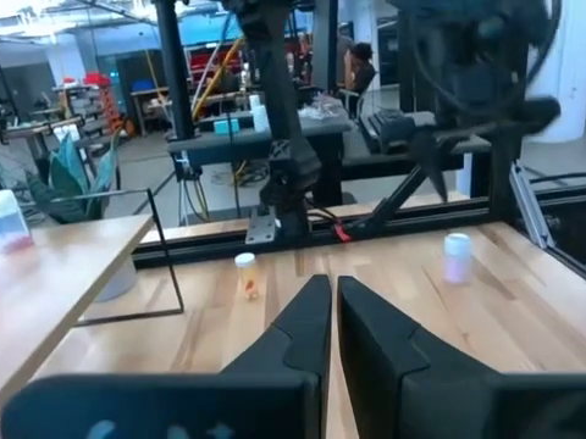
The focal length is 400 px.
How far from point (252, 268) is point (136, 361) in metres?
0.184

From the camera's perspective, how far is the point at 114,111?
394.3cm

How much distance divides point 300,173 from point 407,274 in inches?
8.81

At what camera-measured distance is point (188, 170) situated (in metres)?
1.042

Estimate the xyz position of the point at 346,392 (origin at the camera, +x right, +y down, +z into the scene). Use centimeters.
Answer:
(5.1, 16.5, 37.4)

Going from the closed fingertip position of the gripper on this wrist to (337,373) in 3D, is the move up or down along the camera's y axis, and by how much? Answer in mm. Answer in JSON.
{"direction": "down", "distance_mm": 136}

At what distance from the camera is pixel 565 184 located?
0.748m

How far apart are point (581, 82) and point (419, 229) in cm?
367.1

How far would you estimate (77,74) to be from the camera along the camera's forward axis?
380.2 centimetres

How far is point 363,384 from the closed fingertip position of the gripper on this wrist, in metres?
0.036

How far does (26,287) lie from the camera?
34.3cm

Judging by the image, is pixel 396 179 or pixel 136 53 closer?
pixel 396 179

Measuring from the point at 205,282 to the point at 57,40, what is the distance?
4.106m

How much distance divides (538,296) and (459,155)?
18.92 inches

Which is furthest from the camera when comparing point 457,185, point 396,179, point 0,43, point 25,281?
point 0,43

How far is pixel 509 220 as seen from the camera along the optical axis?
664 millimetres

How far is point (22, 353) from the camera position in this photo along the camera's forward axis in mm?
253

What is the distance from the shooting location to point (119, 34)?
3768mm

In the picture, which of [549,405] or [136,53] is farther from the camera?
[136,53]

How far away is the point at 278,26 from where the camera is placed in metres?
0.575

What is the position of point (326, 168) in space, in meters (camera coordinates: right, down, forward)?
(0.083, -0.124, 0.975)

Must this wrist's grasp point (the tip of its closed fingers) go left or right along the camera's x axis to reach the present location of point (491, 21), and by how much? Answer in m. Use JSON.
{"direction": "right", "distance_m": 0.198}

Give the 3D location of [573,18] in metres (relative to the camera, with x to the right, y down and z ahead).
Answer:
(2.276, -1.631, 3.164)

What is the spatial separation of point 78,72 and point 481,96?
4268 mm

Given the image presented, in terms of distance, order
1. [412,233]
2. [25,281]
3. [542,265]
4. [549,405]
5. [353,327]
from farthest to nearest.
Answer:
[412,233] > [542,265] > [25,281] > [353,327] > [549,405]

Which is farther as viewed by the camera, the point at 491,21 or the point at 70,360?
the point at 70,360

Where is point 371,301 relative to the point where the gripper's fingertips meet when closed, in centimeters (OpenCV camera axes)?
(0.6, -0.2, -2.3)
